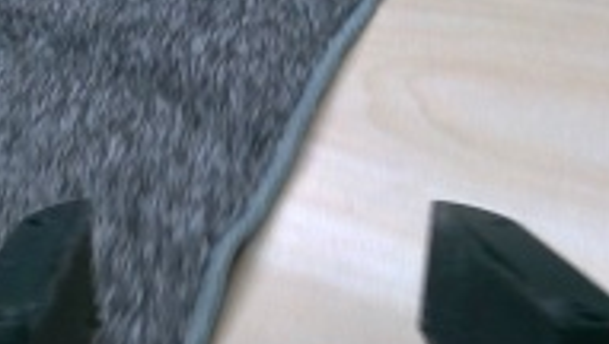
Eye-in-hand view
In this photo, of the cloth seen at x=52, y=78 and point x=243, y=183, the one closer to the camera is point x=243, y=183.
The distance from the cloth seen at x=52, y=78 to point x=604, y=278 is 175 millimetres.
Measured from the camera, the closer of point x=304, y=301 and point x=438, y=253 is point x=438, y=253.
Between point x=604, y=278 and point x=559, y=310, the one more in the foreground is point x=559, y=310.
